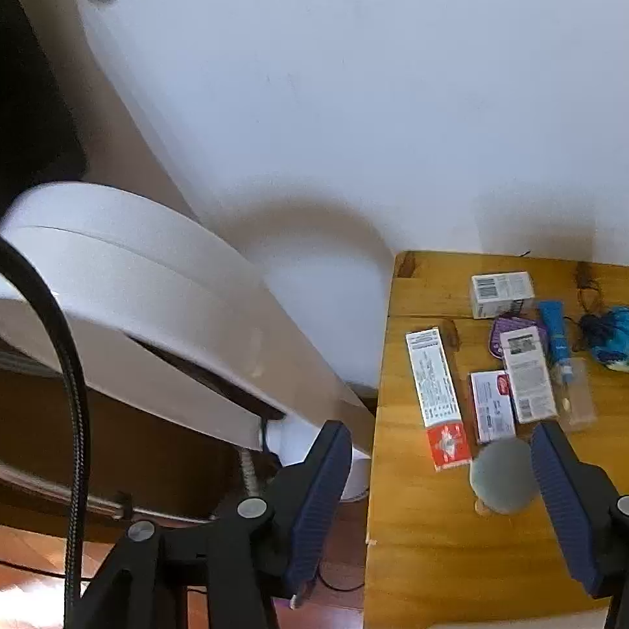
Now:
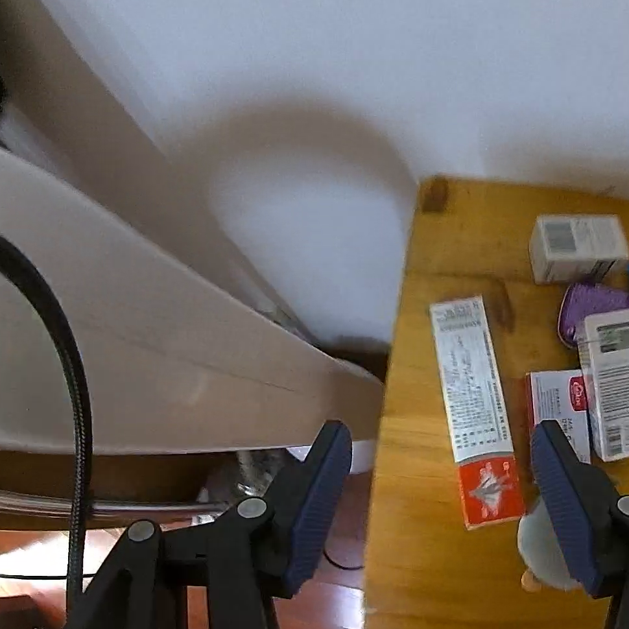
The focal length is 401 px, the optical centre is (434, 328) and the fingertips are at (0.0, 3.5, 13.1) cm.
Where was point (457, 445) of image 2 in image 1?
[426, 416]
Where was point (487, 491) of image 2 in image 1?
[446, 444]
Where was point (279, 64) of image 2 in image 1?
[302, 176]
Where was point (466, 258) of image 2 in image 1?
[428, 305]
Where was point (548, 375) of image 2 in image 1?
[483, 374]
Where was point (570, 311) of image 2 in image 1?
[496, 334]
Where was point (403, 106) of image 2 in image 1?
[384, 206]
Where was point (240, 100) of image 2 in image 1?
[270, 196]
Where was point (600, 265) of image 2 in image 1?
[515, 304]
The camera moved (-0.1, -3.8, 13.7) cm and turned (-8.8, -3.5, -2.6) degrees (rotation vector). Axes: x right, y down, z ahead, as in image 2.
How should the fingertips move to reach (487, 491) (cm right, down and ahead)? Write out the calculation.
Match in image 1: (446, 444)
Lens distortion: small
With the camera's turn undone = (446, 444) rotated by (8.8, 3.5, 2.6) degrees = (466, 381)
Disparity in y = 381 - 491 = -110 px
Pixels from centre = 381 - 328 = 53 px
Depth = (focal length · move down - pixels from centre · move ahead) / disparity = (401 · (-3.8) - 53 · 13.7) / (-110) = (-1523.8 - 726.1) / (-110) = -2249.9 / (-110) = 20.5 cm
Right of the camera ≈ 2.9 cm
Down from the camera ≈ 8.9 cm
From the fingertips = (right, down, depth) - fingertips = (2.9, 8.9, 20.5) - (0.0, 3.5, 13.1) = (2.9, 5.4, 7.4) cm
Between the fingers? no
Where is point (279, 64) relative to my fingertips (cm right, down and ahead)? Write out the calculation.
Match in image 1: (302, 176)
Lens distortion: too large to triangulate
Depth ≈ 20.0 cm
Right of the camera ≈ -9.9 cm
Down from the camera ≈ -16.8 cm
From the fingertips = (right, down, depth) - fingertips = (-9.9, -16.8, 20.0) - (0.0, 3.5, 13.1) = (-9.9, -20.3, 6.9) cm
Between the fingers? no
